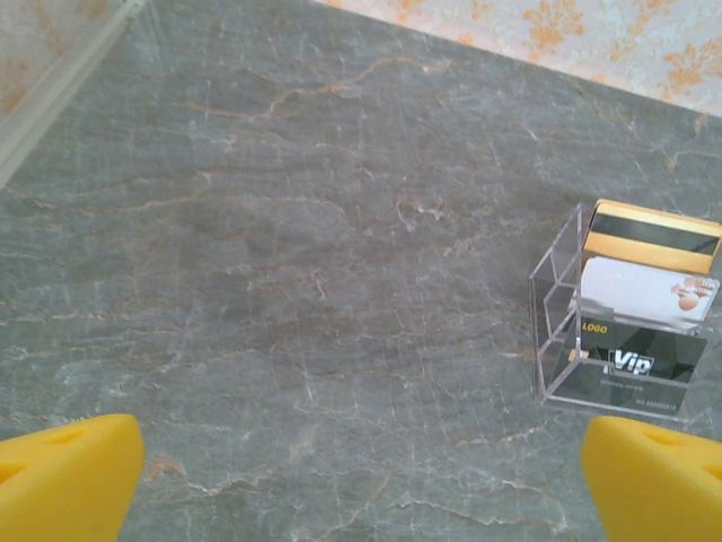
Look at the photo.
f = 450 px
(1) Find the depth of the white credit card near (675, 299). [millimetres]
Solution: That's 280 millimetres.
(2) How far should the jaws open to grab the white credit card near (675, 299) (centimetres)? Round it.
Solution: Something like 3 centimetres.
